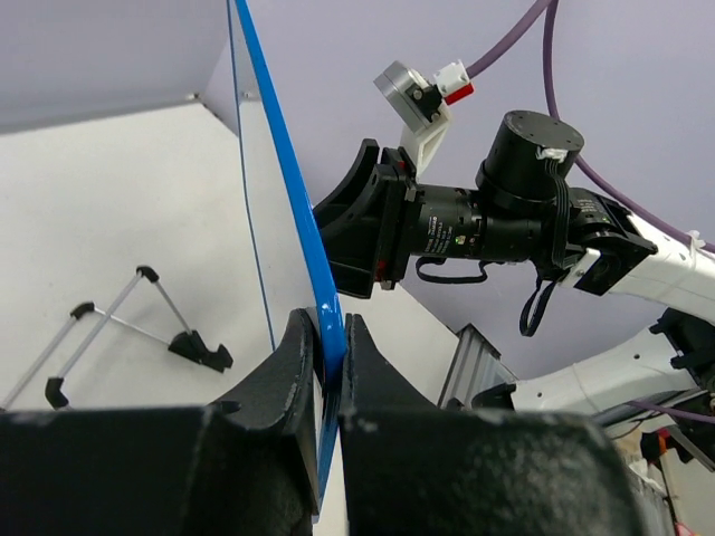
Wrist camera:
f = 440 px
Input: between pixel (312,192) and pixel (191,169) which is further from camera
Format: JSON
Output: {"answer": "pixel (312,192)"}
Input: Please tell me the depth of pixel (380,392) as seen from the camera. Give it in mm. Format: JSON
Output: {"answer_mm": 81}
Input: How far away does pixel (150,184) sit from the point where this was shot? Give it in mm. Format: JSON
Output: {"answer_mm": 658}
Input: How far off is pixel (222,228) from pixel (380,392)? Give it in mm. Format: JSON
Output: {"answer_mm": 651}
